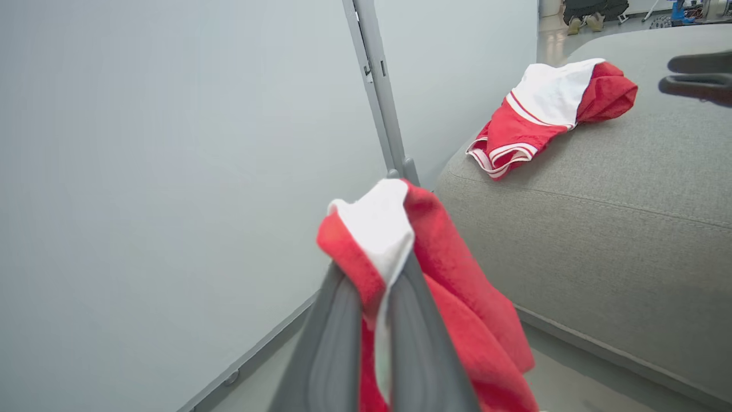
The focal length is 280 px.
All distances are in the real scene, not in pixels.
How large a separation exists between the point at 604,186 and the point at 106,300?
75.5 centimetres

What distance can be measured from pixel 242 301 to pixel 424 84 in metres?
0.735

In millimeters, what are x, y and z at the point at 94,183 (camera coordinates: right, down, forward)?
(-400, -51, 387)

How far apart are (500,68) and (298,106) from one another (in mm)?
862

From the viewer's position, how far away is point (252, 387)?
621 millimetres

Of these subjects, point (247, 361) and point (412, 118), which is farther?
point (412, 118)

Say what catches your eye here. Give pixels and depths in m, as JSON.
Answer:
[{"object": "grey metal post", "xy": [377, 86], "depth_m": 0.688}]

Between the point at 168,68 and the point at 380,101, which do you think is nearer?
the point at 168,68

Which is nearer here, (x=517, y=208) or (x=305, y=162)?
(x=517, y=208)

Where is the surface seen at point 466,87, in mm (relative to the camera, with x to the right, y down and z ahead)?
(336, -440, 927)

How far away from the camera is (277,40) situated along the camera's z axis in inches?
19.93

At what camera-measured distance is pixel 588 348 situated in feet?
1.436

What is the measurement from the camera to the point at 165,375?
1.695 feet

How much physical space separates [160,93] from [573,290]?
0.685 m

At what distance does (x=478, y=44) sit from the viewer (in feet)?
2.979

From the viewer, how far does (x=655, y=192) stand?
1.026 ft

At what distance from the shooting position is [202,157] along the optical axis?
47.5cm

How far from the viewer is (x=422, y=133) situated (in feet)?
2.761
